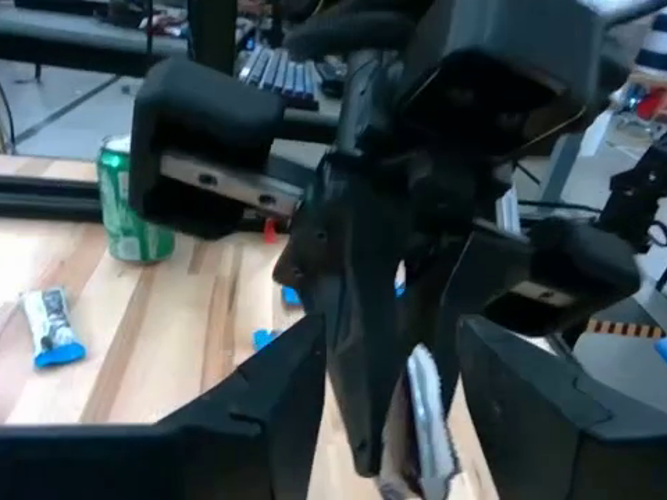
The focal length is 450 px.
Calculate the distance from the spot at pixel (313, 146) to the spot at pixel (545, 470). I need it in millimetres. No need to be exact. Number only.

798

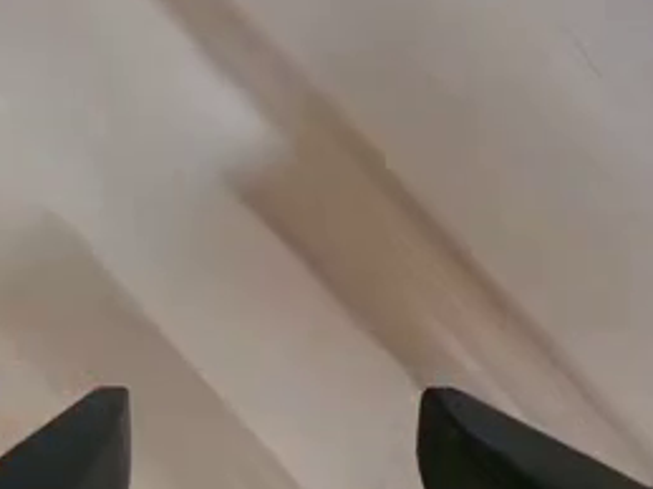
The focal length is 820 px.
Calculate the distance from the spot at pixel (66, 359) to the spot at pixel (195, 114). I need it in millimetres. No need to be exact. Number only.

58

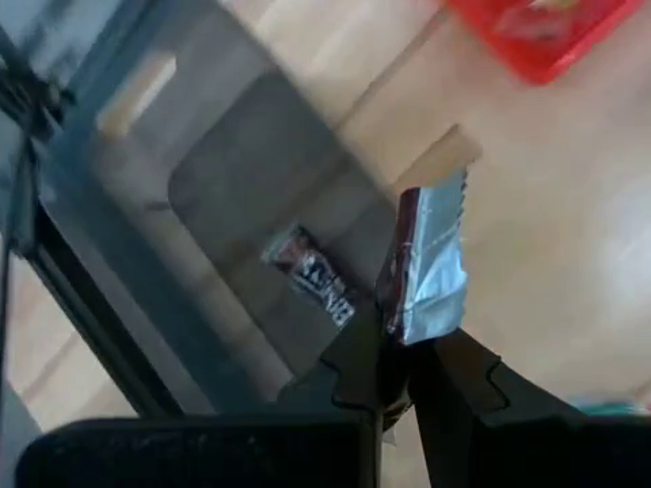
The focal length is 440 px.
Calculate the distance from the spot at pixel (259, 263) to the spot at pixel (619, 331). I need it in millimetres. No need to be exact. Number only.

205

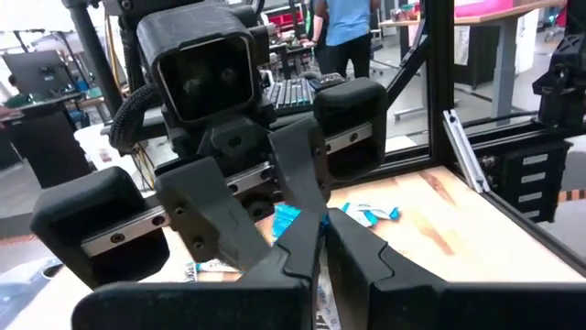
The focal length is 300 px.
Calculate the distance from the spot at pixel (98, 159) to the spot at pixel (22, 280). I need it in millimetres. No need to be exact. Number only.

3447

